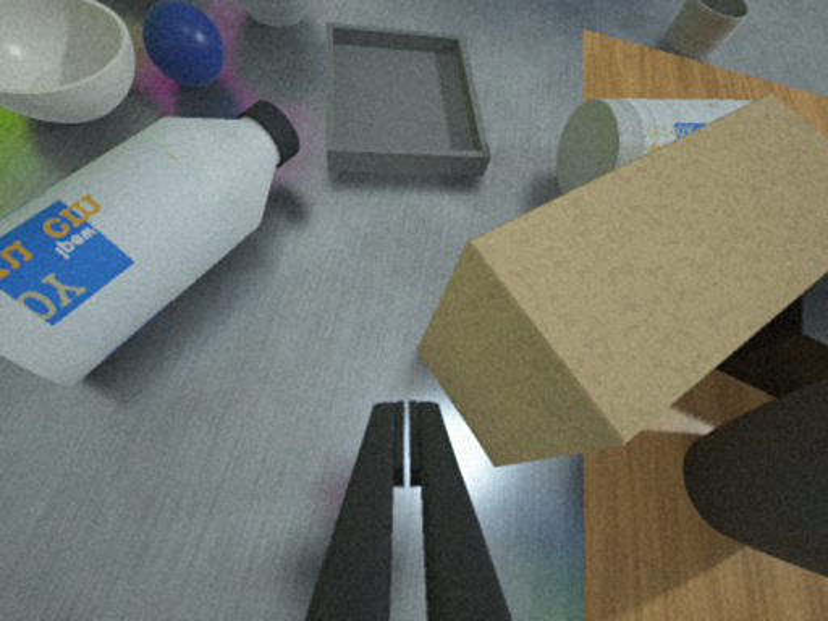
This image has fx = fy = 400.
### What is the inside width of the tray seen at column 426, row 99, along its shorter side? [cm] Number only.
8.9

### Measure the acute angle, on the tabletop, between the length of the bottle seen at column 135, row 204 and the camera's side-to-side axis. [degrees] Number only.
55

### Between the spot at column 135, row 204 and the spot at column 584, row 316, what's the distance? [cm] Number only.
16.2

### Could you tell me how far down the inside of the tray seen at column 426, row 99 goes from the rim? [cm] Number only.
1.1

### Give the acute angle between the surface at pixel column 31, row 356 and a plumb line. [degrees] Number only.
28

